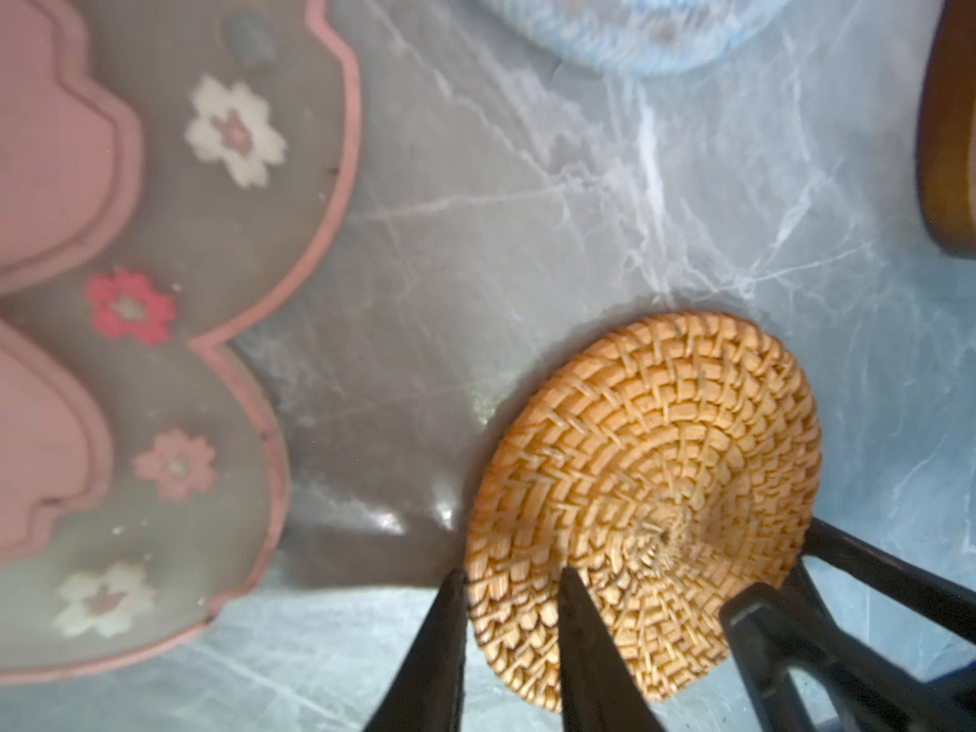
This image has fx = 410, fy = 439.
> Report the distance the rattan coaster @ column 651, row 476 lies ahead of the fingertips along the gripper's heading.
1.6 cm.
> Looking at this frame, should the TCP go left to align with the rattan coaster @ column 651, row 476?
No.
